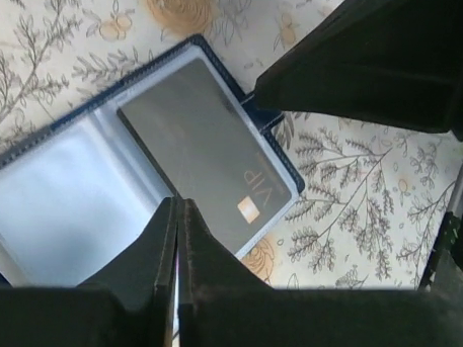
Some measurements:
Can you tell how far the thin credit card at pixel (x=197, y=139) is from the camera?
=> Around 8.1 inches
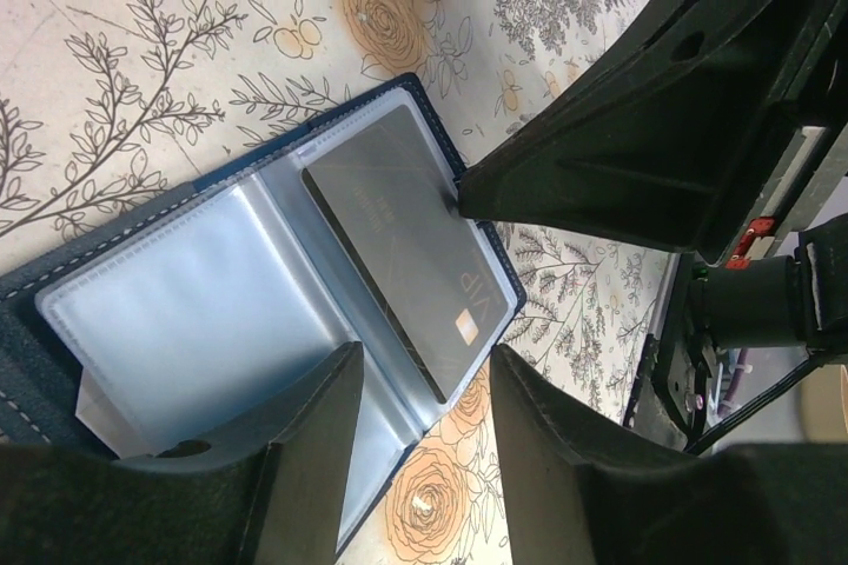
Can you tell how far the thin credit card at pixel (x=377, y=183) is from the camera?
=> Around 6.1 inches
